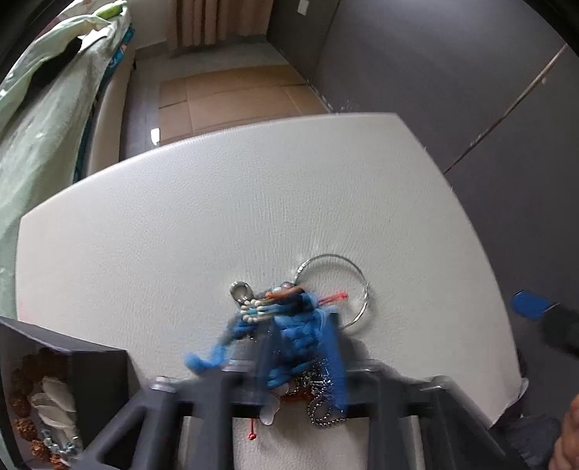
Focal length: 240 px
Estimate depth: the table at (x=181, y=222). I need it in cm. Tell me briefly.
Approximately 15.1 cm.

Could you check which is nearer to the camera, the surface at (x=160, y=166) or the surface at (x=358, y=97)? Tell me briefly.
That would be the surface at (x=160, y=166).

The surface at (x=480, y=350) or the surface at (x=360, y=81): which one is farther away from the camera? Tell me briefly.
I think the surface at (x=360, y=81).

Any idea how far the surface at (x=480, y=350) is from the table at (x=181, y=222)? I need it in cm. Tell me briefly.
Around 26.9 cm, point to point.

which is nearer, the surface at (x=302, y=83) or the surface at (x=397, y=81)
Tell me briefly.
It looks like the surface at (x=397, y=81) is nearer.

